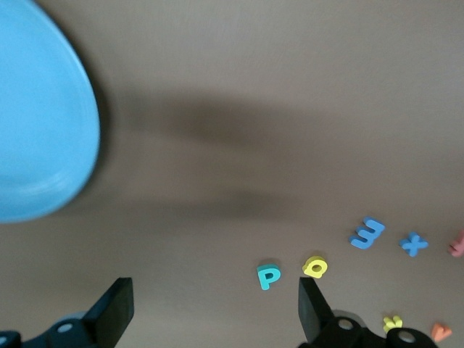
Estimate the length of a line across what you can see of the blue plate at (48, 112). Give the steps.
Actual span: about 15.6 cm
Edge pixels: (49, 19), (49, 212)
Span in the image = 212 - 19 = 193 px
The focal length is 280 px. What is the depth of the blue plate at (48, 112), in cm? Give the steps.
Distance = focal length * actual span / span in the image = 280 * 15.6 / 193 = 22.6 cm
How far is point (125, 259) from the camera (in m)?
0.305
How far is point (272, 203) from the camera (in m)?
0.290
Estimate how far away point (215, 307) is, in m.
0.344
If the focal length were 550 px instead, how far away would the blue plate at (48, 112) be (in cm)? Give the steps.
Distance = focal length * actual span / span in the image = 550 * 15.6 / 193 = 44.5 cm
